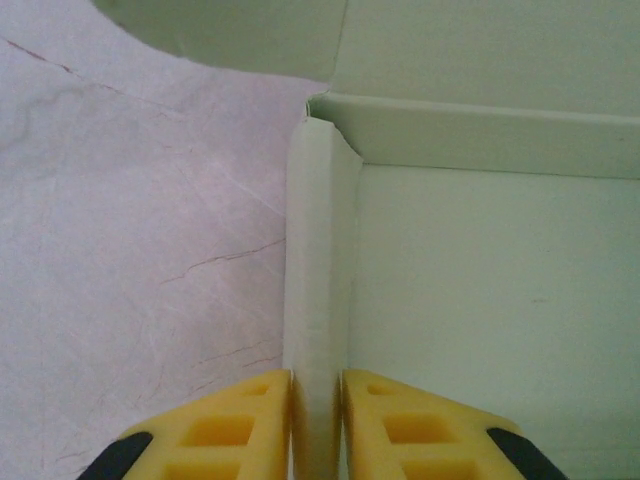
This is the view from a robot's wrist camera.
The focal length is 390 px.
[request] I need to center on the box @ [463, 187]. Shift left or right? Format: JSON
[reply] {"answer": "right"}
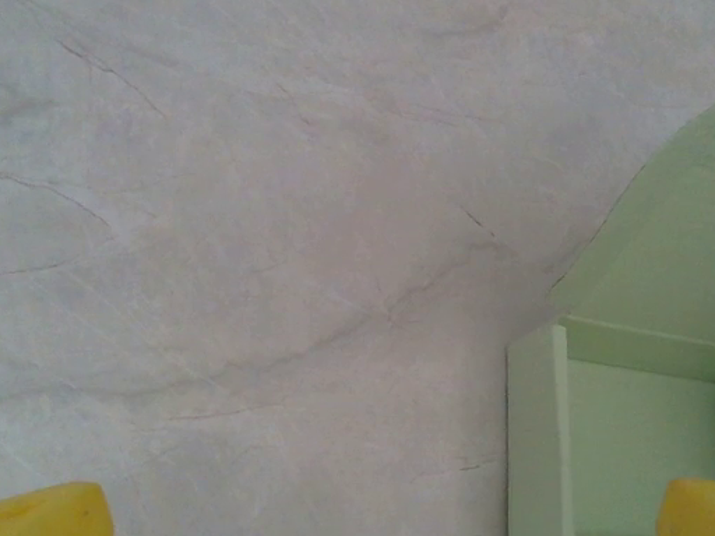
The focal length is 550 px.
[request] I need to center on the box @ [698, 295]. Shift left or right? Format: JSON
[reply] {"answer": "right"}
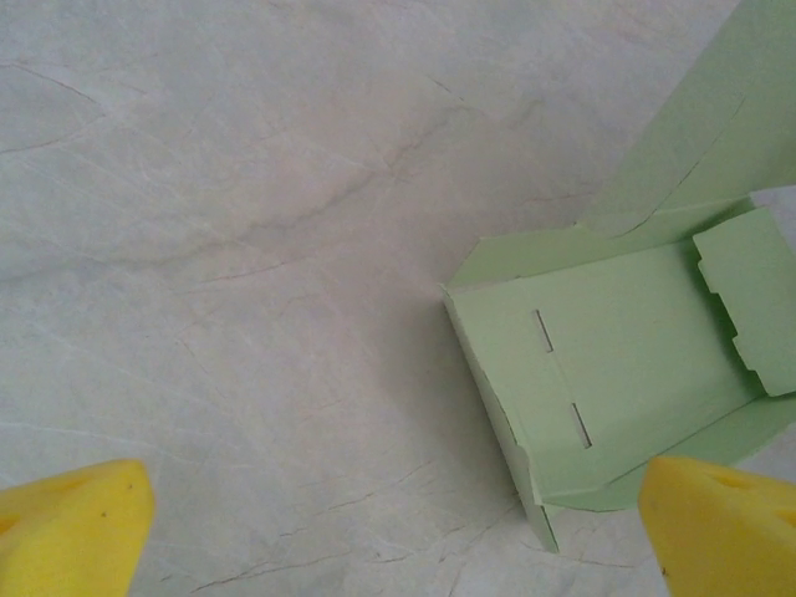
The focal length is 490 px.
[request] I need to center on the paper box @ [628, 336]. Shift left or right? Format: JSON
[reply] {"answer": "right"}
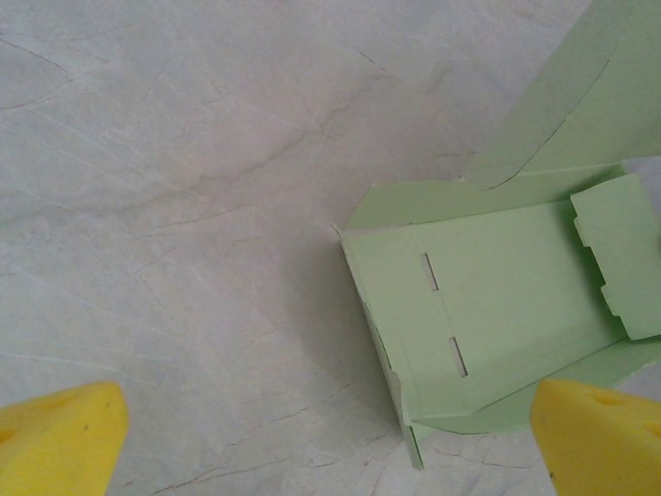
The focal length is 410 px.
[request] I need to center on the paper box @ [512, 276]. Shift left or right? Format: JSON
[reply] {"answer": "right"}
